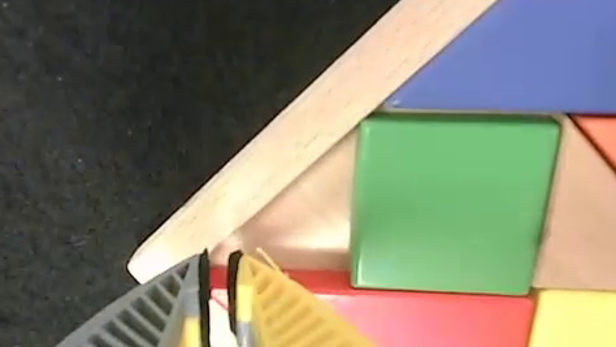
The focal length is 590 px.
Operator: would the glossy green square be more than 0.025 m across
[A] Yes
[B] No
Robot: [A] Yes
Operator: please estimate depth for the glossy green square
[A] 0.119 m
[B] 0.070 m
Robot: [A] 0.119 m
